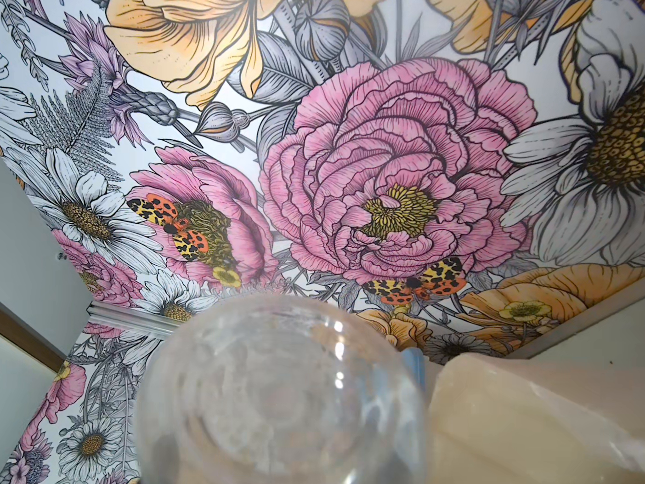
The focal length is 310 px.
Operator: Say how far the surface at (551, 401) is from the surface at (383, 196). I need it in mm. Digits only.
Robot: 278
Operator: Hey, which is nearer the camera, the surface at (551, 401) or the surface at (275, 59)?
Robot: surface at (551, 401)
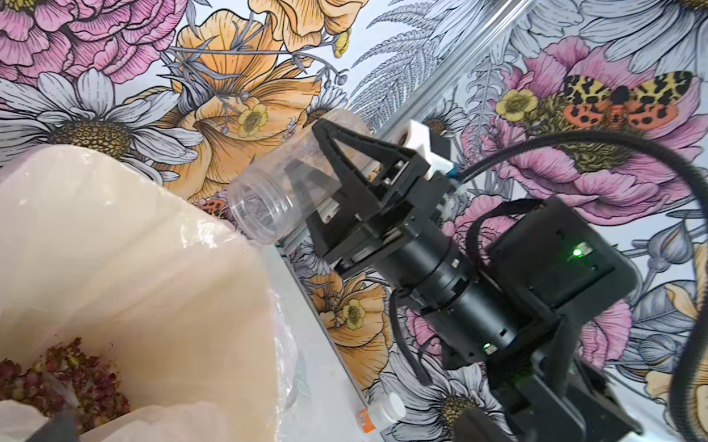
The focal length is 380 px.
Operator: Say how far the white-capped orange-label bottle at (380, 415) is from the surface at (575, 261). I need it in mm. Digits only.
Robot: 552
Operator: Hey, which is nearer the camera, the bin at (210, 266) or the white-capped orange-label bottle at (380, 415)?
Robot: bin
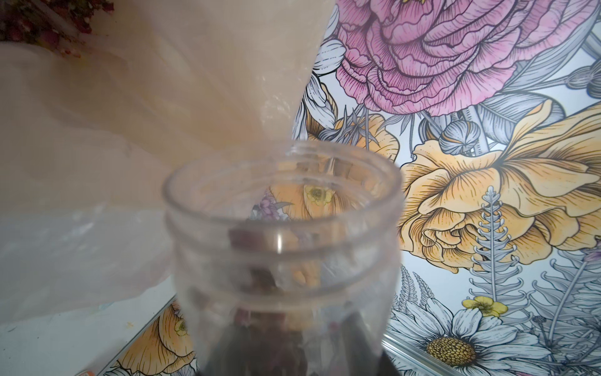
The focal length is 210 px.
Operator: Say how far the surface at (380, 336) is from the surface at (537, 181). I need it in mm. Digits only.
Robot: 445
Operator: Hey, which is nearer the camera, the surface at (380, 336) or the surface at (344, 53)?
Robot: surface at (344, 53)
